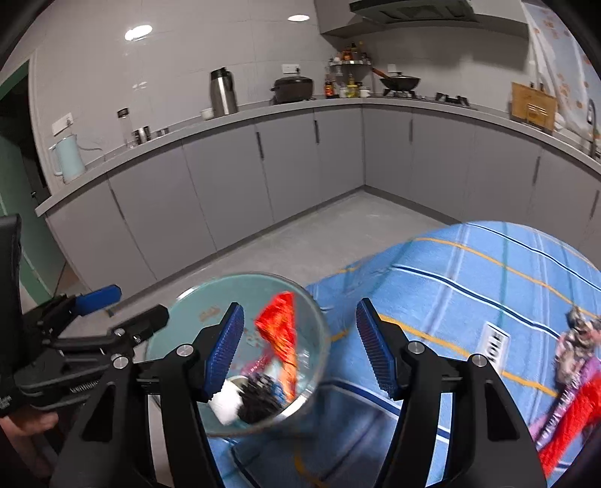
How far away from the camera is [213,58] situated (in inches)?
45.68

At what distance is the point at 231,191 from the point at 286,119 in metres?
0.51

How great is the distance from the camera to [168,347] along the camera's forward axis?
10.08 inches

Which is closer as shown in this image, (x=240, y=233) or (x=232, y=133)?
(x=232, y=133)

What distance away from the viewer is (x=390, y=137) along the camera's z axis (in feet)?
4.49

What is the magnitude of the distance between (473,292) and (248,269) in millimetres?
1152

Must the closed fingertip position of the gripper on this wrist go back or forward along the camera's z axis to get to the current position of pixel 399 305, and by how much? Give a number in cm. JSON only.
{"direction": "forward", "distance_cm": 9.0}

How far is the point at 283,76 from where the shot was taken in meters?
1.53

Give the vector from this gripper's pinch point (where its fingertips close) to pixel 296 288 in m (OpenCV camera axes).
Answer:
(-0.002, 0.015, 0.155)

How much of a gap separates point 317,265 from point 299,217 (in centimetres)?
48.1

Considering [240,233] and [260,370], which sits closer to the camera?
[260,370]

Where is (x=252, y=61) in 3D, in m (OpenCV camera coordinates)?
(-0.343, -1.409, 1.327)

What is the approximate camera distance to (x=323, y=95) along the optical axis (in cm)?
180.7

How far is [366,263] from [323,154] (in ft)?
4.00

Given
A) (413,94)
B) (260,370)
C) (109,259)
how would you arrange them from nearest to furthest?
(260,370), (109,259), (413,94)

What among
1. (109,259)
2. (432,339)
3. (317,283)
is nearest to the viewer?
(432,339)

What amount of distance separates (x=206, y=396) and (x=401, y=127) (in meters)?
1.61

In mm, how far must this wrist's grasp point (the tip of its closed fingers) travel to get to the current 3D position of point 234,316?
40

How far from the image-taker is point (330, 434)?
128 millimetres

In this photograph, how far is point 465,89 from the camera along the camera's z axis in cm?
107.3

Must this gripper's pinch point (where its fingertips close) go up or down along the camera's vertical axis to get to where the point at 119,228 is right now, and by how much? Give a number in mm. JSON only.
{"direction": "up", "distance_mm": 124}

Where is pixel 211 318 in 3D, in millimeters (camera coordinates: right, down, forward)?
(-133, 111, 330)

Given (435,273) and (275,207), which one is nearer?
(435,273)

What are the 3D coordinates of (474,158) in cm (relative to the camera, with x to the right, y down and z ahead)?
(99.0, -49.0, 94.5)

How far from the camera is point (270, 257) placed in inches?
51.71

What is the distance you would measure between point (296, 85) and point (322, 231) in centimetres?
100.7

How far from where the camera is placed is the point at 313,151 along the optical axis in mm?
1367
